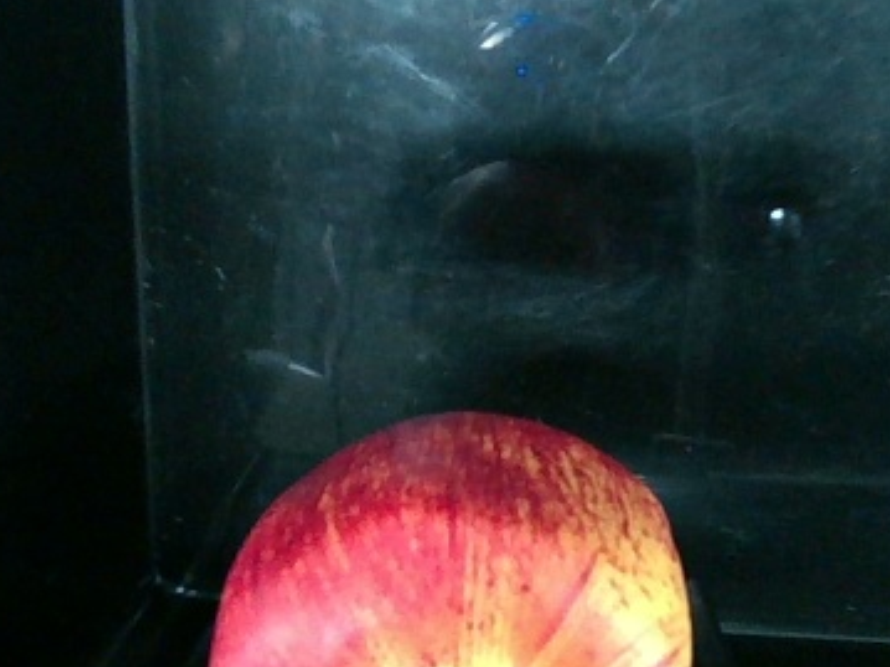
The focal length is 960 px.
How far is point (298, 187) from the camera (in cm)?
22.3
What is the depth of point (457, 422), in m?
0.157
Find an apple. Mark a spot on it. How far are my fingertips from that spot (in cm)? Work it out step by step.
Where the fingertips would meet: pixel (470, 629), depth: about 16.4 cm
Apple: pixel (454, 650), depth: about 12.1 cm
Forward = object depth - fingertip depth = 12.1 - 16.4 = -4.3 cm
Right of the fingertips: about 0.1 cm
Down from the fingertips: about -1.4 cm
Distance = sqrt(forward^2 + right^2 + down^2) = sqrt((-4.3)^2 + 0.1^2 + (-1.4)^2) = 4.5 cm
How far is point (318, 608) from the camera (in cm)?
12.2
